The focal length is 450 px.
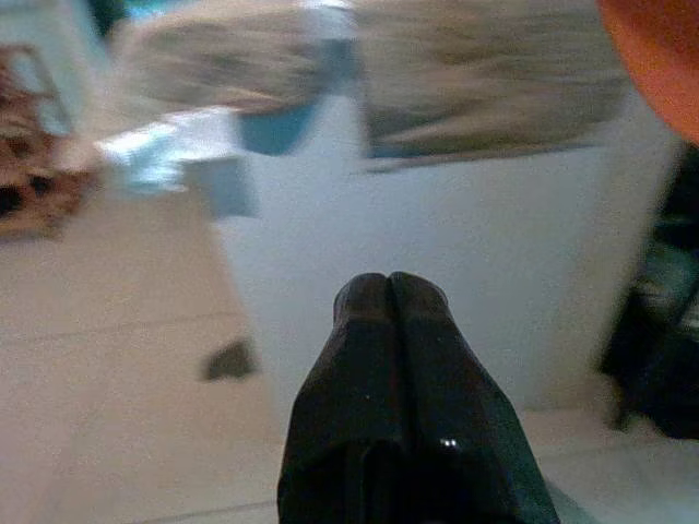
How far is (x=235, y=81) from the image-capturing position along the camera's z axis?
0.454m

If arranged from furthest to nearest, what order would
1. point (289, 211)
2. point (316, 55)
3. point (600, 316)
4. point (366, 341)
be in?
1. point (600, 316)
2. point (289, 211)
3. point (316, 55)
4. point (366, 341)

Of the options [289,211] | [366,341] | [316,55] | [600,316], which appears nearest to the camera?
[366,341]

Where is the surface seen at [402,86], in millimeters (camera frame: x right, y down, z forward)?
(53, -186, 478)

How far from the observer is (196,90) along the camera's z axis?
453mm

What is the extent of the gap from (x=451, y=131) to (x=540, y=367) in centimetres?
53.8

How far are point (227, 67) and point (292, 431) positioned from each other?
45.6cm

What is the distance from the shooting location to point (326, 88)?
47.5 centimetres

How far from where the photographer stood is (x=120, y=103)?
431 mm

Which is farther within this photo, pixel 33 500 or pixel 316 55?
pixel 33 500

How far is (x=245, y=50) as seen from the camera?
44.1 centimetres

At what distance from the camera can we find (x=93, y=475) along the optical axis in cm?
84.5

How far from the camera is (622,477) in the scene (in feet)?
2.690

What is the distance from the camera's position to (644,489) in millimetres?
805

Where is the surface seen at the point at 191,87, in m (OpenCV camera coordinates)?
(-0.163, -0.175, 0.451)

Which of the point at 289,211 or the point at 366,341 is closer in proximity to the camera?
the point at 366,341

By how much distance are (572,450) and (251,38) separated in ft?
2.915

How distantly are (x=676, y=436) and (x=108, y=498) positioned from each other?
108.1 centimetres

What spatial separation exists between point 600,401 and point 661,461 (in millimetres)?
137

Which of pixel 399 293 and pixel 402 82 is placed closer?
pixel 399 293

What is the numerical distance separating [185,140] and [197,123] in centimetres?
2.1

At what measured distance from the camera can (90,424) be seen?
36.38 inches

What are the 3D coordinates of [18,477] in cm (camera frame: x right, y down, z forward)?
(-63.6, 41.2, 85.3)
